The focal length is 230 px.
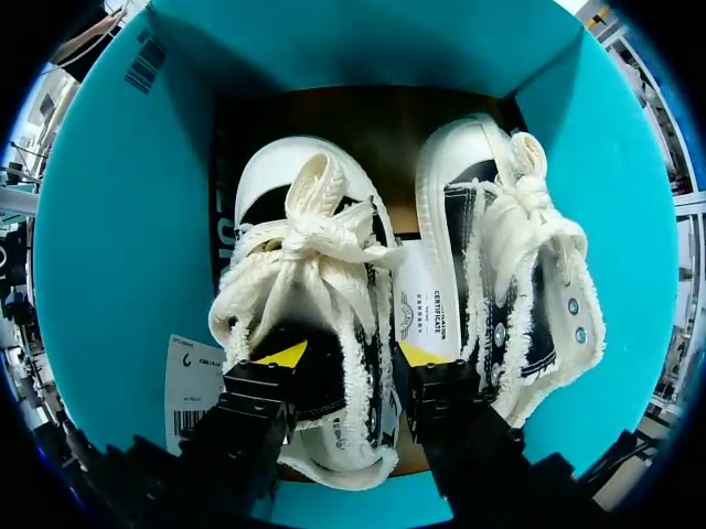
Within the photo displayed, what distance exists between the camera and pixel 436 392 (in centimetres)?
7.0

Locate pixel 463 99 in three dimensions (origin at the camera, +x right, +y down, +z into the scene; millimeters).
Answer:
(104, -154, 162)

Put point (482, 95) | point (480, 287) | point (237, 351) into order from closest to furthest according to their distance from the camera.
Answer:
point (237, 351) → point (480, 287) → point (482, 95)

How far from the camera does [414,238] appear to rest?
168mm

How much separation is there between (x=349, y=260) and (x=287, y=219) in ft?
0.107

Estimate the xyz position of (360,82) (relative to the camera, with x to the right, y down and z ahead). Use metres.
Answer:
(0.006, -0.152, 0.154)

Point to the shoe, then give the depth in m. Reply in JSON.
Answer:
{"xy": [308, 287], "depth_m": 0.083}

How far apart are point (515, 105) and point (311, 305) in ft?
0.805

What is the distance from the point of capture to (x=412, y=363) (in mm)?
86

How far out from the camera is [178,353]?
3.30 inches

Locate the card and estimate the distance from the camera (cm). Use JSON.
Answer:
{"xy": [414, 303], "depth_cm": 16.9}

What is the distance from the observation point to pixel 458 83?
14.7 cm

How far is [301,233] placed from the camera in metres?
0.081

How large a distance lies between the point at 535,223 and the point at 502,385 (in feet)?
0.250

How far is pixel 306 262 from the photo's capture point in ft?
0.273

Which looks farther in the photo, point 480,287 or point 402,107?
point 402,107

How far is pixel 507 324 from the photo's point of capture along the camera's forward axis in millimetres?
79

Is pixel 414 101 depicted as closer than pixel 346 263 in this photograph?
No

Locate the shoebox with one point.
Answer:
[105,220]

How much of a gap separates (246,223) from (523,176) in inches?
5.96
